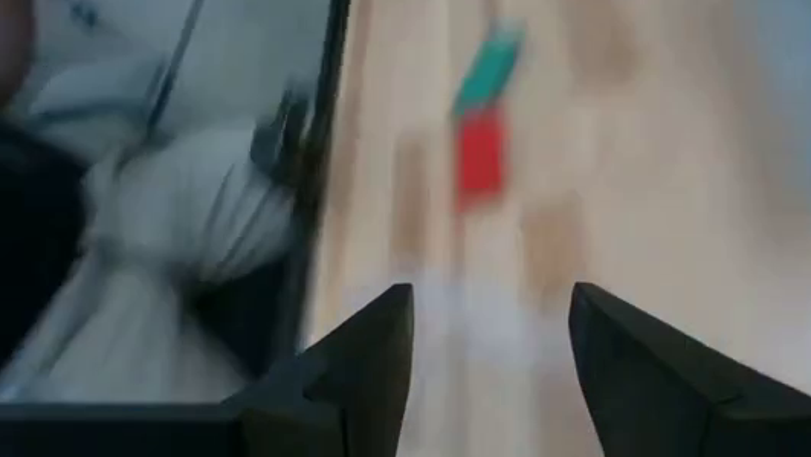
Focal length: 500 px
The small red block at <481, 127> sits 23.3 centimetres from the gripper's fingertips.
